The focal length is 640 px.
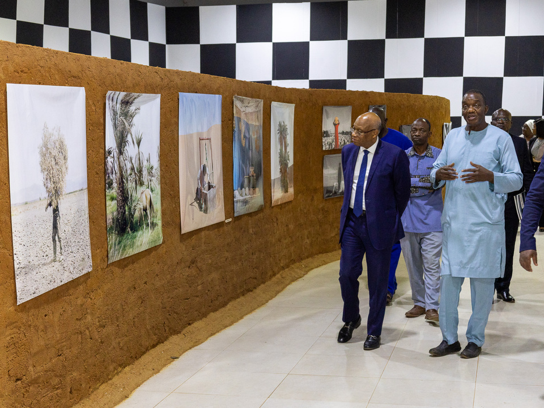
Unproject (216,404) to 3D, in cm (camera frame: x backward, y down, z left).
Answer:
(-346, 108, 30)

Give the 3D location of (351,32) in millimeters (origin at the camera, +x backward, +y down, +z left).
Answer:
(-9702, -2613, -1210)

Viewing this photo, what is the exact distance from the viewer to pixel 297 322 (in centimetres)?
506

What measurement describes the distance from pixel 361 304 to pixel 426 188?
121cm

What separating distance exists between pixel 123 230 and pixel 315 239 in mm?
3969

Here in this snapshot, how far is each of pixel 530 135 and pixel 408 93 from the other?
72.1 inches

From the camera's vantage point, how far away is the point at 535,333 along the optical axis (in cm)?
464

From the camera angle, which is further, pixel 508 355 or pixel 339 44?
pixel 339 44

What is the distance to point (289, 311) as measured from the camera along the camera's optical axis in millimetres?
5362

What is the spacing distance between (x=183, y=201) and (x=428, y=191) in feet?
6.36

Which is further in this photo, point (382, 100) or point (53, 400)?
point (382, 100)

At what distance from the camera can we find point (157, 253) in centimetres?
419

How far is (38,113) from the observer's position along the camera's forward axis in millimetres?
2930

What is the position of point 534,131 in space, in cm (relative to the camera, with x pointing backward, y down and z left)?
(-907, -103, -374)

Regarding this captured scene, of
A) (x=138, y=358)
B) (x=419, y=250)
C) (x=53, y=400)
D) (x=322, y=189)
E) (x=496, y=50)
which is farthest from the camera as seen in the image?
(x=496, y=50)

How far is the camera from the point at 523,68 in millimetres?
9282

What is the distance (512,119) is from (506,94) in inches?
14.9

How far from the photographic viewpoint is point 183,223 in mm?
4479

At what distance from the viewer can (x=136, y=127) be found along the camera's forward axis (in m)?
3.84

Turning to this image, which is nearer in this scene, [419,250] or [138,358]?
[138,358]

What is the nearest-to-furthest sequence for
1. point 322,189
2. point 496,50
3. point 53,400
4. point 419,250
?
point 53,400, point 419,250, point 322,189, point 496,50

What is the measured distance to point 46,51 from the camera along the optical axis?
3.03m

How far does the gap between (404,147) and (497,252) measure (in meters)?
1.82
